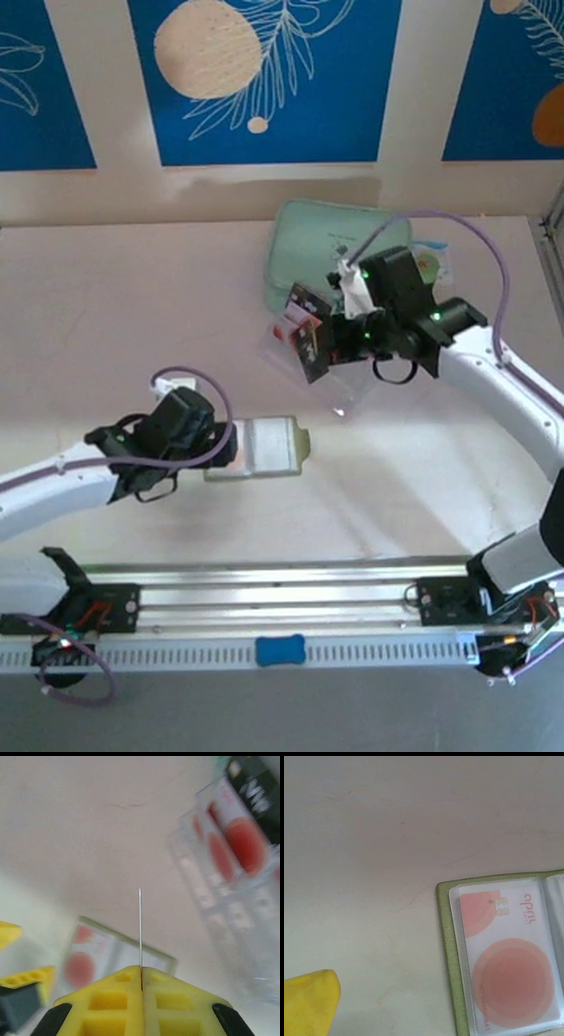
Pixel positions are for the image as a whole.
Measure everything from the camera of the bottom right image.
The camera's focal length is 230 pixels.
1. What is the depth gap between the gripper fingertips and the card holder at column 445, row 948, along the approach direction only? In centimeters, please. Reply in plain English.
Moving straight along its axis, the tool tip reaches the level of the card holder at column 445, row 948 after 5 centimetres.
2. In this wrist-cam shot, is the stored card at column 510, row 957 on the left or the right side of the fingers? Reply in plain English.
From the hand's current position, the stored card at column 510, row 957 is to the right.
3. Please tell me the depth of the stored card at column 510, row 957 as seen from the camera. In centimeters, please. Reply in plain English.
In this image, the depth of the stored card at column 510, row 957 is roughly 15 centimetres.
